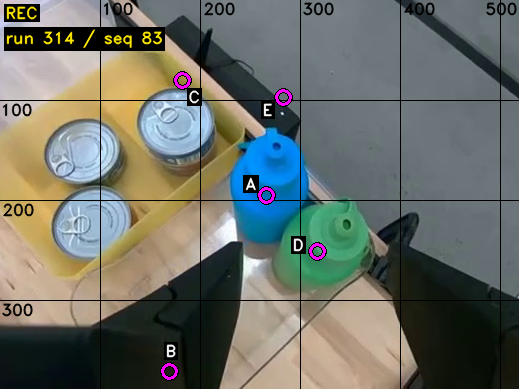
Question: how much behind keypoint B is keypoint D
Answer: 8.2 in

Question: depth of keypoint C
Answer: 18.8 in

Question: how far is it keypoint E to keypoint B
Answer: 59.5 in

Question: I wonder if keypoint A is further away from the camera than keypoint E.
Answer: no

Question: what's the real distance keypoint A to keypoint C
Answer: 10.1 in

